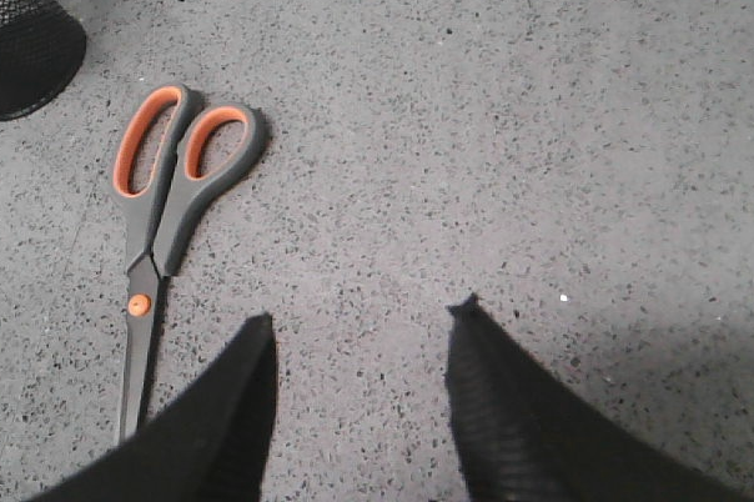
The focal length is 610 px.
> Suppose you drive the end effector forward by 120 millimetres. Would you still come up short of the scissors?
yep
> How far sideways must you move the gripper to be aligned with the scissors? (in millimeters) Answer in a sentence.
The side offset from the fingertips to the scissors works out to 97 millimetres to the left.
